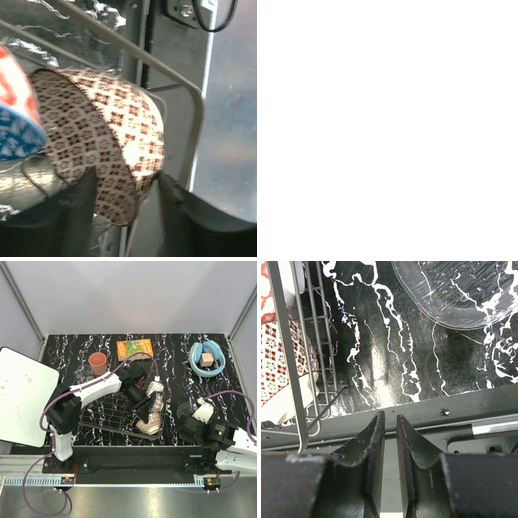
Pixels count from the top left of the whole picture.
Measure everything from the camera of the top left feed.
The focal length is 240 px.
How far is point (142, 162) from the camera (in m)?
0.127
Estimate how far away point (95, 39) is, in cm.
24.3
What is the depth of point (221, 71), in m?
0.406
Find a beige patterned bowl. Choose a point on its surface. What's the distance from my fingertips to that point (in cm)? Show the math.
Where the fingertips would meet: pixel (127, 174), depth ~ 14.9 cm
Beige patterned bowl: pixel (118, 135), depth ~ 11.6 cm
Forward = object depth - fingertip depth = 11.6 - 14.9 = -3.3 cm
Right of the fingertips ~ -0.4 cm
Down from the fingertips ~ -2.3 cm
Distance = sqrt(forward**2 + right**2 + down**2) = sqrt((-3.3)**2 + (-0.4)**2 + (-2.3)**2) = 4.0 cm
